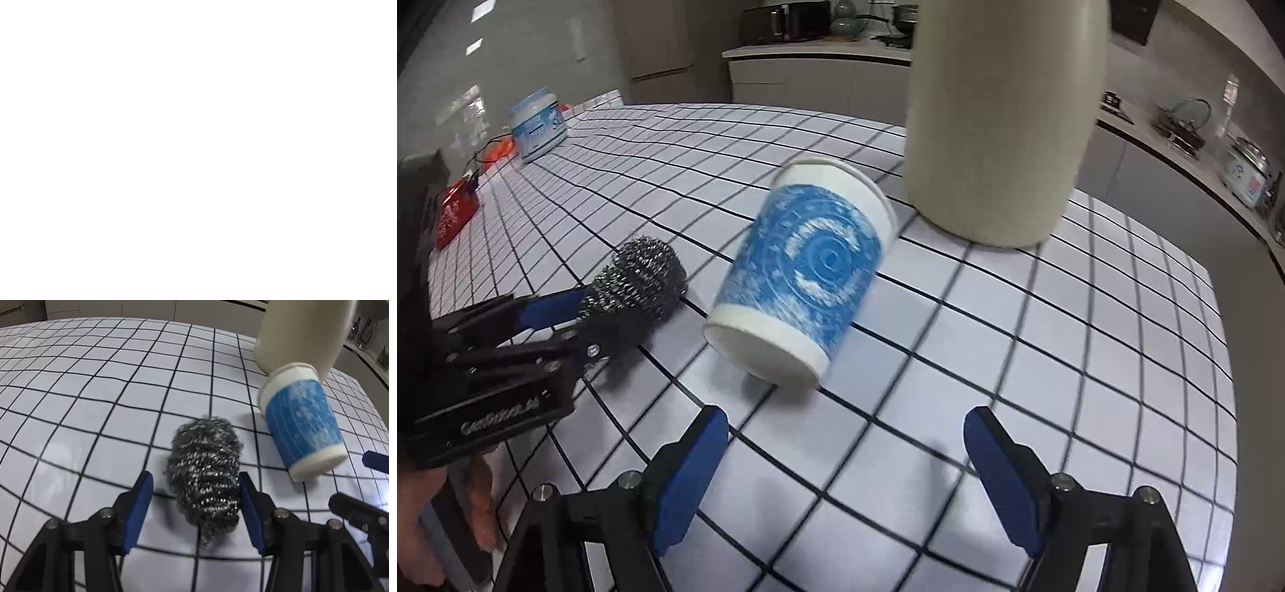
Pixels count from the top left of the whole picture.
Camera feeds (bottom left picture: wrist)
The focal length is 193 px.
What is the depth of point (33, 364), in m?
0.21
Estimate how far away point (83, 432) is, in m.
0.15
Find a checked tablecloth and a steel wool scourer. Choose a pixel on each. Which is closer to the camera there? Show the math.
Checked tablecloth: pixel (56, 401), depth: about 16.8 cm
Steel wool scourer: pixel (206, 472), depth: about 10.4 cm
Comparison: 10.4 < 16.8
Answer: steel wool scourer
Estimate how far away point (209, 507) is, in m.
0.09
